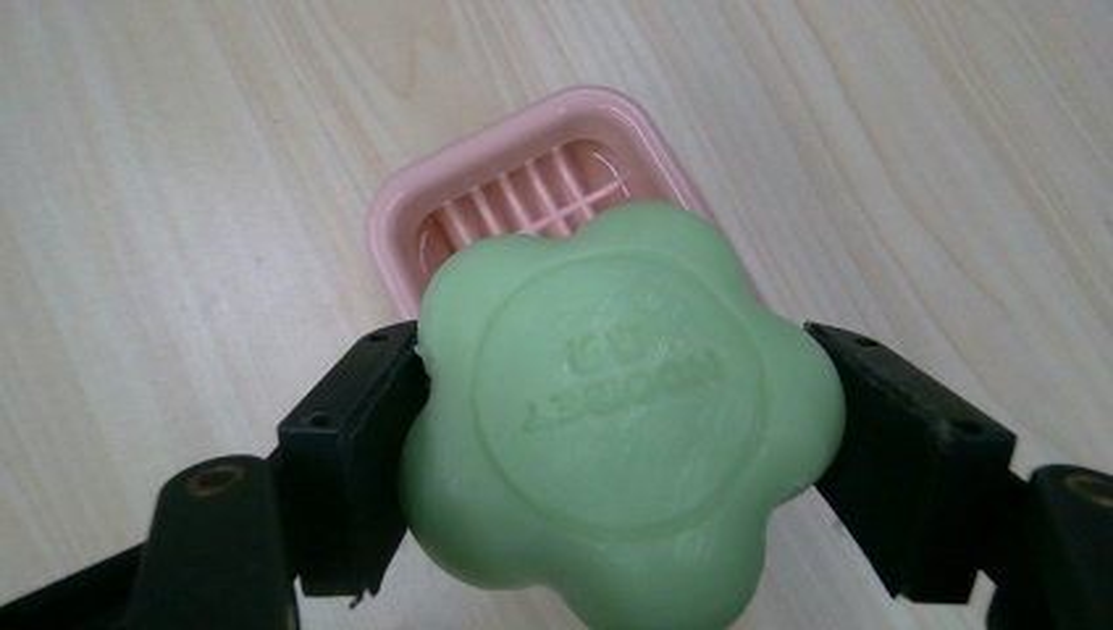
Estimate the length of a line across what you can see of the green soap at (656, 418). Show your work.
Real span ≈ 5.5 cm
Edge pixels: (431, 392), (838, 439)
Span in the image = √((838 − 431)² + (439 − 392)²) = 410 px
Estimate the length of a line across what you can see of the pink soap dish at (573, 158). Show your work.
Real span ≈ 8.3 cm
Edge pixels: (370, 243), (664, 144)
Span in the image = √((664 − 370)² + (243 − 144)²) = 310 px
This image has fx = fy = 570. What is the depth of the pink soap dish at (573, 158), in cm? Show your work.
Distance = focal length × real span ÷ span in the image = 570 × 8.3 ÷ 310 = 15.3 cm
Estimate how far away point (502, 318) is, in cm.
7.5
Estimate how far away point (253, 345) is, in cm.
17.8
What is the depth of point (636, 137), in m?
0.155
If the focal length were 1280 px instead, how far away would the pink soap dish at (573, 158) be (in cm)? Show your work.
Distance = focal length × real span ÷ span in the image = 1280 × 8.3 ÷ 310 = 34.3 cm
